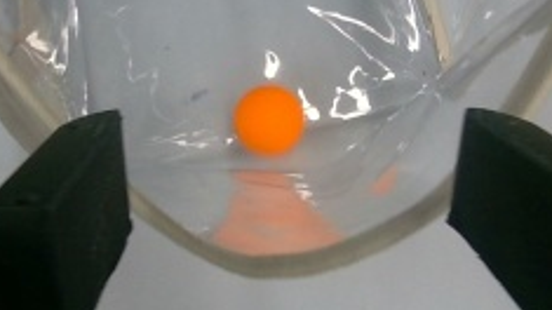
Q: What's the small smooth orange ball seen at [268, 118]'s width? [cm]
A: About 3.8 cm
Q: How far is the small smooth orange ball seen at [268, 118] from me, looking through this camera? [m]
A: About 0.290 m
